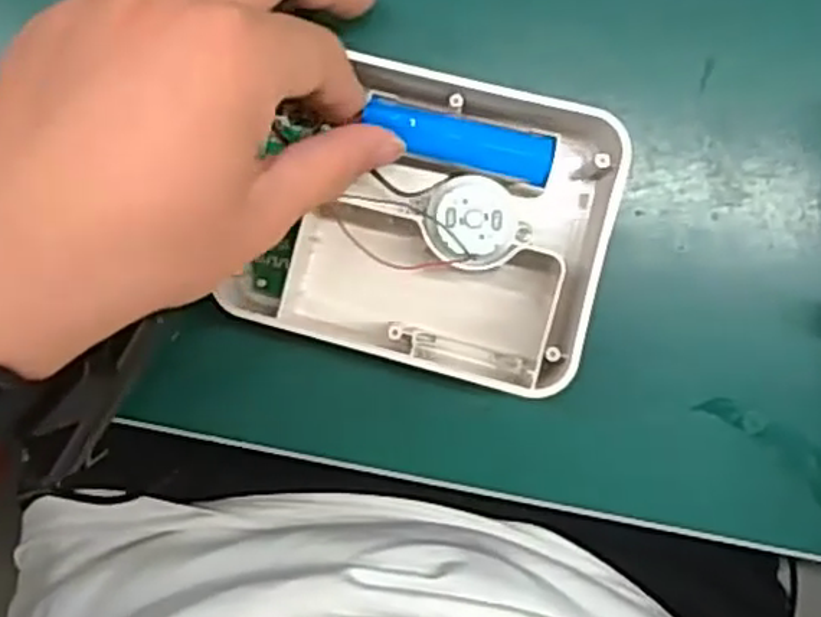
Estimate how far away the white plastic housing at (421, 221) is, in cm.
32.9
